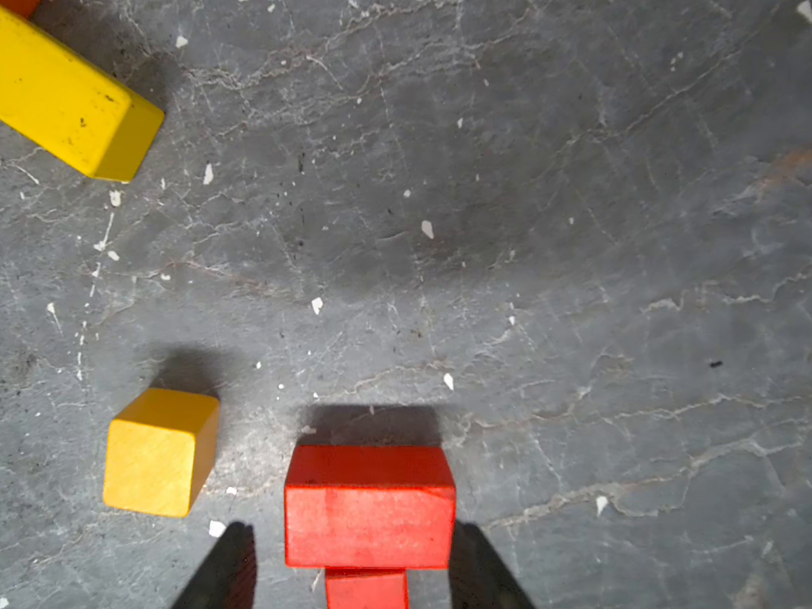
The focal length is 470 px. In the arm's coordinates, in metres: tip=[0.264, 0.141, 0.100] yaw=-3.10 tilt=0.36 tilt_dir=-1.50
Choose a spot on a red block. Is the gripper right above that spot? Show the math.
Red block: at (371, 500)
Going straight down, the gripper lands at: (369, 387)
Gap right in the image ≈ 0.002 m
Gap up in the image ≈ -0.028 m
Image right, in the arm's axes = (cos(yaw), sin(yaw)) = (cos(-3.10), sin(-3.10)) = (-0.999, -0.042)
Image up, in the arm's axes = (-sin(yaw), cos(yaw)) = (0.042, -0.999)
Move = gap right × image right + gap up × image up = 0.002 × (-0.999, -0.042) + (-0.028) × (0.042, -0.999) = (-0.003, 0.028) m
Target = tip + move = (0.264, 0.141) + (-0.003, 0.028) = (0.261, 0.169) m
Length of the move = √((-0.003)² + 0.028²) = 0.028 m
Lined up (within 0.02 m)? 0.028 ≥ 0.02, so no
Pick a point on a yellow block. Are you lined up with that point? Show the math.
Yellow block: at (2, 62)
Going straight down, the gripper lands at: (369, 387)
Gap right in the image ≈ -0.113 m
Gap up in the image ≈ 0.105 m
Image right, in the arm's axes = (cos(yaw), sin(yaw)) = (cos(-3.10), sin(-3.10)) = (-0.999, -0.042)
Image up, in the arm's axes = (-sin(yaw), cos(yaw)) = (0.042, -0.999)
Move = gap right × image right + gap up × image up = -0.113 × (-0.999, -0.042) + 0.105 × (0.042, -0.999) = (0.117, -0.100) m
Target = tip + move = (0.264, 0.141) + (0.117, -0.100) = (0.381, 0.041) m
Length of the move = √(0.117² + (-0.100)²) = 0.154 m
Lined up (within 0.02 m)? 0.154 ≥ 0.02, so no
